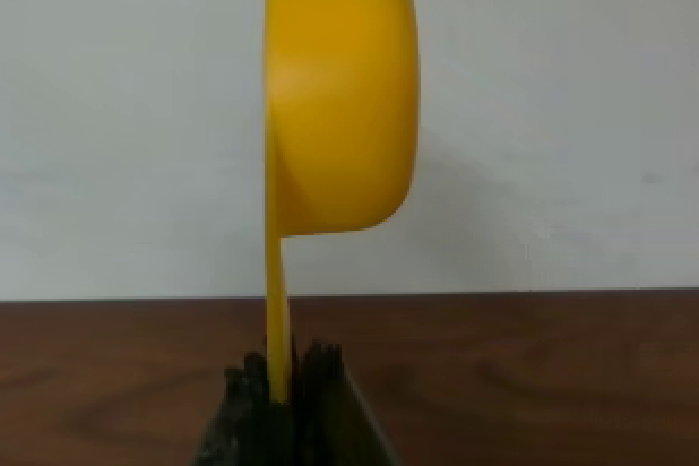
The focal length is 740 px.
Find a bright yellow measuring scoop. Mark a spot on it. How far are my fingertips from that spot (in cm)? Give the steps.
Where the fingertips would meet: at (269, 437), depth ≈ 9.5 cm
Bright yellow measuring scoop: at (340, 37), depth ≈ 10.9 cm
Ahead = object depth − fingertip depth = 10.9 − 9.5 = 1.4 cm
Right of the fingertips ≈ 1.0 cm
Down from the fingertips ≈ -5.4 cm
Straight-line distance = √(ahead² + right² + down²) = √(1.4² + 1.0² + (-5.4)²) = 5.7 cm
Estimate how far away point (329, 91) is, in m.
0.11
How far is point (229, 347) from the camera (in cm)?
57.2
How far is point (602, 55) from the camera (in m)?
0.46
